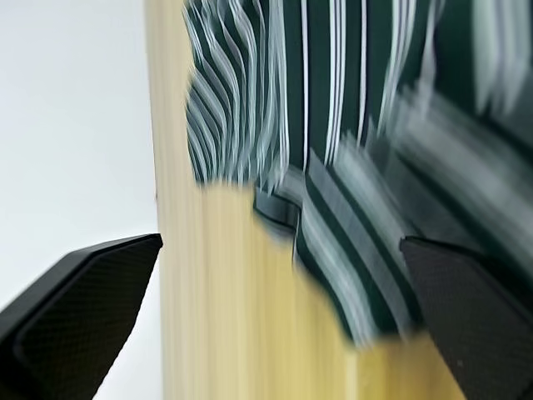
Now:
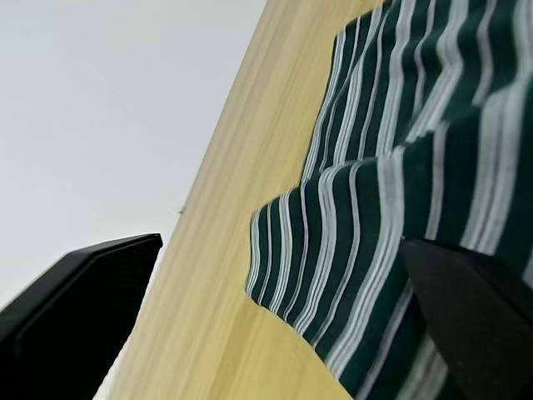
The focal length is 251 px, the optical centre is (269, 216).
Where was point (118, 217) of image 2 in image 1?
[96, 213]
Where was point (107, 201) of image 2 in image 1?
[81, 204]
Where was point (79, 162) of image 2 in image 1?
[43, 180]
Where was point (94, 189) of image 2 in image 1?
[66, 198]
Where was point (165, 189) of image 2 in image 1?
[124, 178]
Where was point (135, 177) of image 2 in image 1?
[94, 177]
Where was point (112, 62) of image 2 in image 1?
[33, 88]
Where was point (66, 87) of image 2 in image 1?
[5, 122]
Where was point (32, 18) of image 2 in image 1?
out of view
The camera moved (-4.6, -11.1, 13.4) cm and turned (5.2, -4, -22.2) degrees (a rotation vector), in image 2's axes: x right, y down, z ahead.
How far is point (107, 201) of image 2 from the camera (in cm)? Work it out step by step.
Same point in image 1: (81, 204)
Lens distortion: small
Without the rotation = (81, 204) rotated by (-5.2, 4, 22.2) degrees = (122, 163)
Disparity in y = 163 - 201 = -38 px
Pixels from centre = 163 - 216 = -53 px
Depth = (focal length * move down - pixels from centre * move ahead) / disparity = (251 * (-11.1) - (-53) * 13.4) / (-38) = (-2786.1 - (-710.2)) / (-38) = -2075.9 / (-38) = 54.6 cm
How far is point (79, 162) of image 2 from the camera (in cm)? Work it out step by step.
Same point in image 1: (43, 180)
Lens distortion: small
Without the rotation = (43, 180) rotated by (-5.2, 4, 22.2) degrees = (100, 131)
Disparity in y = 131 - 162 = -31 px
Pixels from centre = 131 - 216 = -85 px
Depth = (focal length * move down - pixels from centre * move ahead) / disparity = (251 * (-11.1) - (-85) * 13.4) / (-31) = (-2786.1 - (-1139)) / (-31) = -1647.1 / (-31) = 53.1 cm
